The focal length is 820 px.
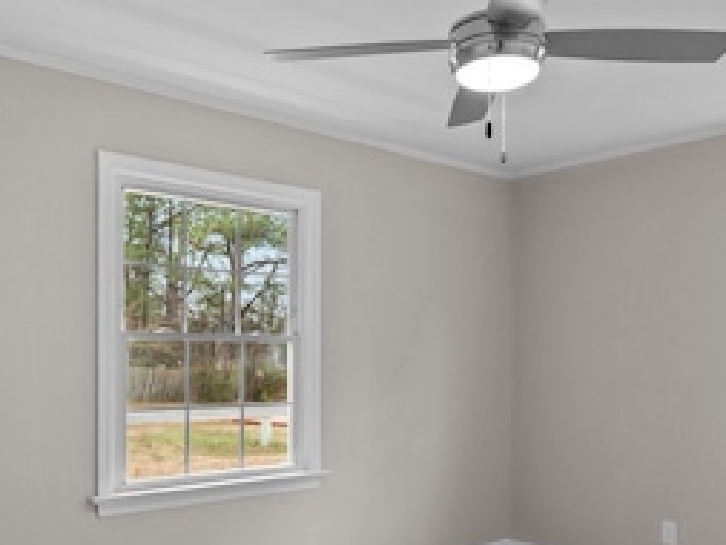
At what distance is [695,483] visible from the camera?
4.13m

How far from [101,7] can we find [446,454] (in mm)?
2951

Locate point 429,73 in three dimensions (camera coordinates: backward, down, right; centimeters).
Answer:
(-354, -79, 27)

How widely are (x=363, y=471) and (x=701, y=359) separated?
183 centimetres

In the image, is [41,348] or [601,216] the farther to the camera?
[601,216]

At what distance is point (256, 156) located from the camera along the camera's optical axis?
3.98 meters

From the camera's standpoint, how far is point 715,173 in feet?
13.8

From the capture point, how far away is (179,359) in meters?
3.66

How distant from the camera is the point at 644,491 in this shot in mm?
4327

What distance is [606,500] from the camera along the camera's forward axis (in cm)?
449

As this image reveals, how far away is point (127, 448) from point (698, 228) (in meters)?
2.99

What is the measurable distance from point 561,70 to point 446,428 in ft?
7.04

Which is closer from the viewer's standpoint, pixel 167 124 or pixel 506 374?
pixel 167 124

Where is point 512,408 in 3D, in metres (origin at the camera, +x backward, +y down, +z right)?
(-5.07, 0.88, 0.94)

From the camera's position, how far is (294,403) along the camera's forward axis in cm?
406

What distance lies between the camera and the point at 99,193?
341cm

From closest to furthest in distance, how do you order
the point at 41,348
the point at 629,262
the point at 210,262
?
the point at 41,348
the point at 210,262
the point at 629,262

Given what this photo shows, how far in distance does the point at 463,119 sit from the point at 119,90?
4.77 feet

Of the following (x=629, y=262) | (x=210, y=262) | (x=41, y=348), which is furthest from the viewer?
(x=629, y=262)

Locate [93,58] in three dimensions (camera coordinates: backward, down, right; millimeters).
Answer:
(-3366, -803, -1048)

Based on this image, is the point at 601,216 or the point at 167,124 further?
the point at 601,216

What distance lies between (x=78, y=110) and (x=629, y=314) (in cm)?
294

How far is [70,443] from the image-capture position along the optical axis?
3.23 m
